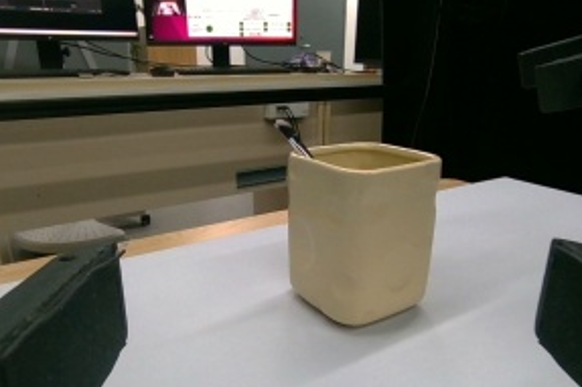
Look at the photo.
Prompt: Teleop here, how wide is the cup so I can set the jaws? Tell me briefly.
Response: Around 99 millimetres across.

Prompt: What is the depth value of the cup? Tell me briefly.
Response: About 266 millimetres.

